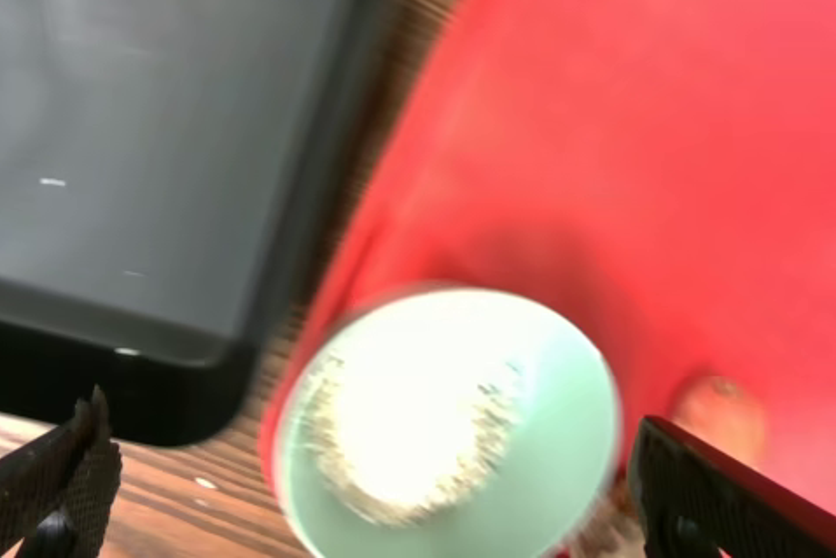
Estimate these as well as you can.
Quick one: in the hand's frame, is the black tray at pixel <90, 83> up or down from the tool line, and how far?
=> The up/down offset of the black tray at pixel <90, 83> from the tool axis, in the end effector's frame, is 3.8 centimeters up.
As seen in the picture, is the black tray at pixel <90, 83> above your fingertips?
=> Yes.
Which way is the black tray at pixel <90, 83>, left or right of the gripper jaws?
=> I'm going with left.
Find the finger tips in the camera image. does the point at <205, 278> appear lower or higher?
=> In the camera image, the point at <205, 278> appears higher than the finger tips.
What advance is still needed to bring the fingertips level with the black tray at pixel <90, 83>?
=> The black tray at pixel <90, 83> is 12.3 centimeters ahead.
